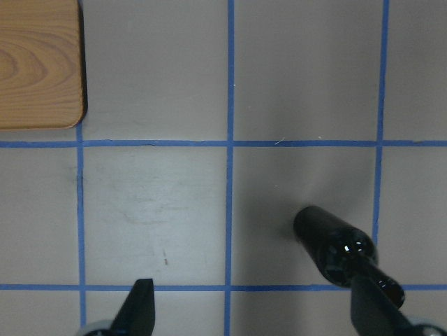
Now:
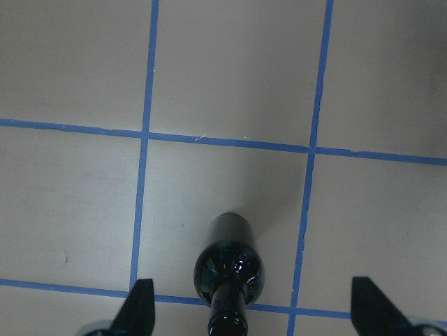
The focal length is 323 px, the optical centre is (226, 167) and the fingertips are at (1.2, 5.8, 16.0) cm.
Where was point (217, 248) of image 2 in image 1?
[332, 236]
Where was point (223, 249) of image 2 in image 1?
[338, 236]
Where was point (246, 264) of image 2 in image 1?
[364, 244]
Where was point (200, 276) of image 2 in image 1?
[324, 260]
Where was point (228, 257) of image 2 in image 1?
[346, 241]
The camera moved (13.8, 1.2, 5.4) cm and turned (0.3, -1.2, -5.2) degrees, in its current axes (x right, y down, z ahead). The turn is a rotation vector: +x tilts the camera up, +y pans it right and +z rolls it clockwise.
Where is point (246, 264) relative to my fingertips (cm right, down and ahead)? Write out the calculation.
In image 1: (364, 244)
Lens distortion: small
Without the rotation = (364, 244) rotated by (-0.3, 1.2, 5.2) degrees = (365, 259)
Parallax in x = 365 − 246 = 119 px
Pixels from centre = 365 − 226 = 139 px
Depth = (focal length × move right − pixels from centre × move ahead) / parallax = (323 × 13.8 − 139 × 5.4) / 119 = (4457.4 − 750.6) / 119 = 3706.8 / 119 = 31.1 cm
Right of the camera = (x − centre x) × depth / focal length = (246 − 226) × 31.1 / 323 = 1.9 cm
Down from the camera = (y − centre y) × depth / focal length = (264 − 167) × 31.1 / 323 = 9.3 cm
From the fingertips = (right, down, depth) − fingertips = (1.9, 9.3, 31.1) − (1.2, 5.8, 16.0) = (0.7, 3.5, 15.1) cm
If I closed now, would that point be between the fingertips? no
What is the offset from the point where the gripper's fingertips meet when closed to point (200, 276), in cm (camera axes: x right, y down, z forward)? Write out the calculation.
In image 1: (324, 260)
Lens distortion: small
Without the rotation = (324, 260) rotated by (-0.3, 1.2, 5.2) degrees = (323, 271)
Parallax in x = 323 − 200 = 123 px
Pixels from centre = 323 − 226 = 97 px
Depth = (focal length × move right − pixels from centre × move ahead) / parallax = (323 × 13.8 − 97 × 5.4) / 123 = (4457.4 − 523.8) / 123 = 3933.6 / 123 = 32.0 cm
Right of the camera = (x − centre x) × depth / focal length = (200 − 226) × 32.0 / 323 = -2.6 cm
Down from the camera = (y − centre y) × depth / focal length = (276 − 167) × 32.0 / 323 = 10.8 cm
From the fingertips = (right, down, depth) − fingertips = (-2.6, 10.8, 32.0) − (1.2, 5.8, 16.0) = (-3.8, 5.0, 16.0) cm
If I closed now, would that point be between the fingertips? no
